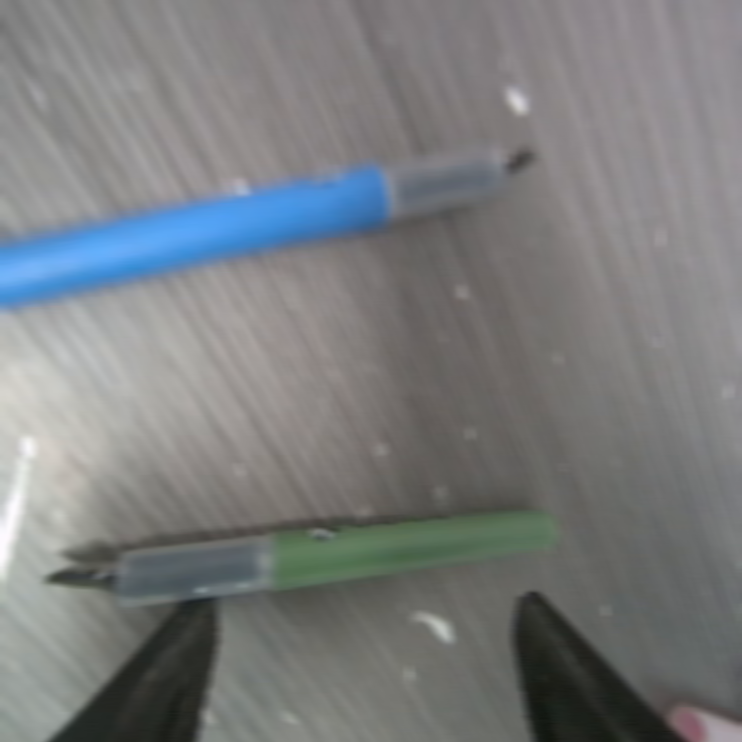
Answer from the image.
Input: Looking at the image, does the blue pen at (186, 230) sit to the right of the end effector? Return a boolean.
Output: false
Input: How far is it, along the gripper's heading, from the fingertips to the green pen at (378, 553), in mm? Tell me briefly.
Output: Close to 14 millimetres.
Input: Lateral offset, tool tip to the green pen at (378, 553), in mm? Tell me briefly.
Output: Close to 4 millimetres right.
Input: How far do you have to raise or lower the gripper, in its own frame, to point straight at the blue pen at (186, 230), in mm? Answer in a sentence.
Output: Nudge it 75 millimetres up.
